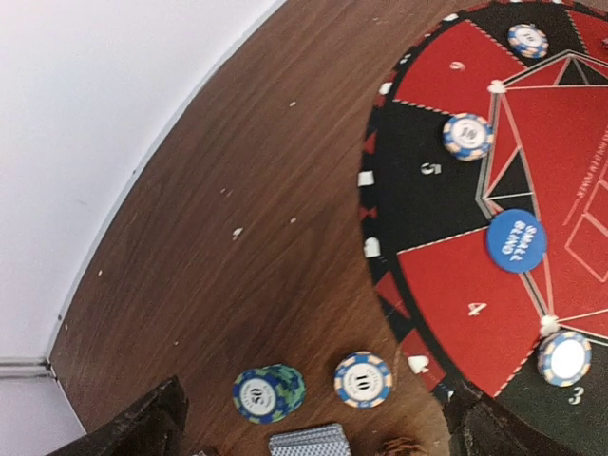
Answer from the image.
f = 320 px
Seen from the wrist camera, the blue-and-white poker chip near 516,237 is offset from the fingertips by 150 mm right.
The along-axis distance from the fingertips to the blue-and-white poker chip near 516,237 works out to 126 mm.
